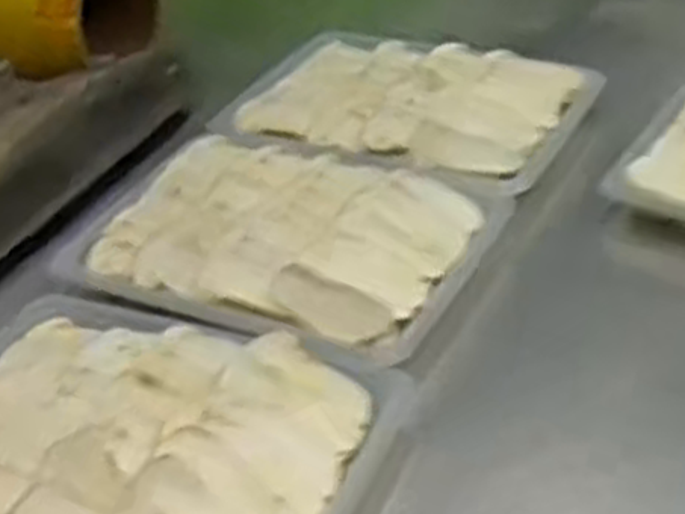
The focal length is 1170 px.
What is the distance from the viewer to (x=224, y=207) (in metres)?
0.62

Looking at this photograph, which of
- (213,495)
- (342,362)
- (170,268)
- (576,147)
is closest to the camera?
(213,495)

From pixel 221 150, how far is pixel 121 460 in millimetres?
247

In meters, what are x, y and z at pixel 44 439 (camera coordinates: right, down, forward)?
(-0.123, 0.075, 0.494)

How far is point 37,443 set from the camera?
492mm

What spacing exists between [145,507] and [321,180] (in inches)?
9.16

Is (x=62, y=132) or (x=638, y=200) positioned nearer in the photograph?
(x=638, y=200)

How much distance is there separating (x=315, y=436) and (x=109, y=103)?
309mm

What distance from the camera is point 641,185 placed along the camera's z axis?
0.62 meters

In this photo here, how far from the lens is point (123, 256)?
0.62m

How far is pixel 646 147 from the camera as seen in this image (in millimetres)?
645

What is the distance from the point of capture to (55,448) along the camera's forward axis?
48.8 centimetres

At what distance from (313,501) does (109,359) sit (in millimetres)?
127

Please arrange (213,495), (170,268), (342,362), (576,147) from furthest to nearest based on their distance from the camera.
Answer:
(576,147) > (170,268) > (342,362) > (213,495)

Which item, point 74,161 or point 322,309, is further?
point 74,161

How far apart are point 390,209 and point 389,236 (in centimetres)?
2.1

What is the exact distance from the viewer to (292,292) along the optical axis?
569 millimetres

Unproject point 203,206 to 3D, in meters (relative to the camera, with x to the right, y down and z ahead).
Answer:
(-0.074, -0.027, 0.628)

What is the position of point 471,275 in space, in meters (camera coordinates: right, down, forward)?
(0.063, 0.009, 0.574)

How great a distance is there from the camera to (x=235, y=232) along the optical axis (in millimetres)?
604

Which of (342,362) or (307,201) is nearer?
(342,362)

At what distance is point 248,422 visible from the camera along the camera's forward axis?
49.2cm
